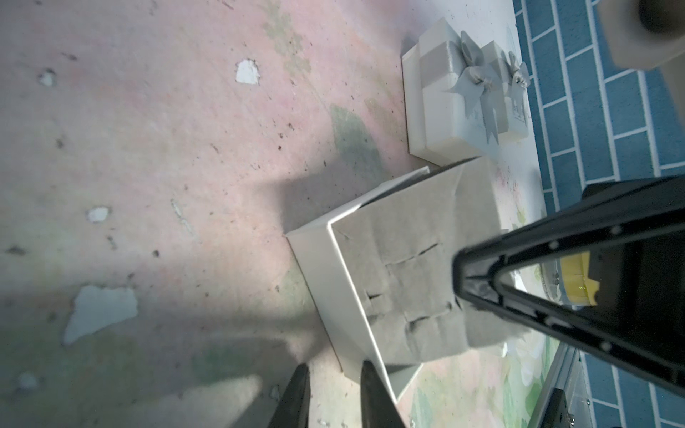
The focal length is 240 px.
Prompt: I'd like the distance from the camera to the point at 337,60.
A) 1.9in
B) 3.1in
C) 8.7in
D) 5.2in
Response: D) 5.2in

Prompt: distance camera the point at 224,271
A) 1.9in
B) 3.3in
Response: B) 3.3in

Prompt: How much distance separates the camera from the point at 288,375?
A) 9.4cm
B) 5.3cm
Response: A) 9.4cm

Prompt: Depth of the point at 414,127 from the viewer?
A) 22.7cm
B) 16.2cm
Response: B) 16.2cm

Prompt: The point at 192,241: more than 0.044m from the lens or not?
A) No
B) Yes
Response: B) Yes

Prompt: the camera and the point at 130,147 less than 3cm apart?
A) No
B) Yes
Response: A) No

